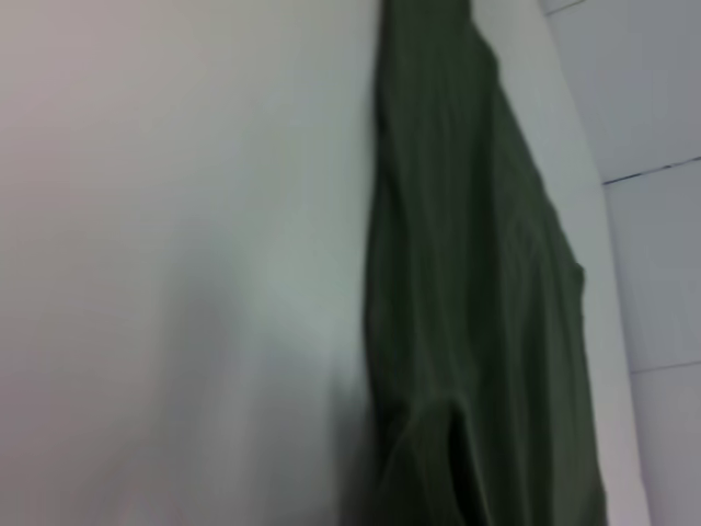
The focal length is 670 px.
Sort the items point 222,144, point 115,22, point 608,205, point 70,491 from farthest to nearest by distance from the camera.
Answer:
point 608,205 > point 222,144 > point 115,22 > point 70,491

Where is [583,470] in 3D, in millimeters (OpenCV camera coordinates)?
(209, 177, 587)

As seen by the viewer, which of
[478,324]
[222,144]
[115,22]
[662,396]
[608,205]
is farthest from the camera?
[608,205]

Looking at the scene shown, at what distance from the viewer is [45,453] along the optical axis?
0.469 feet

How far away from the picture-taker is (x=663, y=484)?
3.110 feet

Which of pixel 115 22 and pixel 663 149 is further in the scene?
pixel 663 149

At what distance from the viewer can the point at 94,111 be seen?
0.174m

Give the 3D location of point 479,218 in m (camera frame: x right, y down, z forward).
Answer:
(0.091, -0.033, 0.448)

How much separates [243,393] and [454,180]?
261 millimetres

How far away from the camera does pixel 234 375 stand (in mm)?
203

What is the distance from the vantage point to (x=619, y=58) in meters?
1.061

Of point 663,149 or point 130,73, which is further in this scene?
point 663,149

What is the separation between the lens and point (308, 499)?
22.5 cm

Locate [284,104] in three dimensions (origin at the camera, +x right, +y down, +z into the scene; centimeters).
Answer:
(-2.3, -6.4, 26.2)

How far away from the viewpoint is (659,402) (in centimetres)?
101.1

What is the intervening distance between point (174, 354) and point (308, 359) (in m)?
0.069

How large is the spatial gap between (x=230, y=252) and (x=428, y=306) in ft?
0.460

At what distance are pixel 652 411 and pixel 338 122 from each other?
2.930 ft

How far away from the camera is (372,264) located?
11.91 inches

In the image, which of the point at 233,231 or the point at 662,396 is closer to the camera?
the point at 233,231

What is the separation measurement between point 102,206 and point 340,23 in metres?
0.196

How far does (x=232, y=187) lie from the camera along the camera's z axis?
22.0 centimetres

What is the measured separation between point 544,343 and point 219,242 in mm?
372
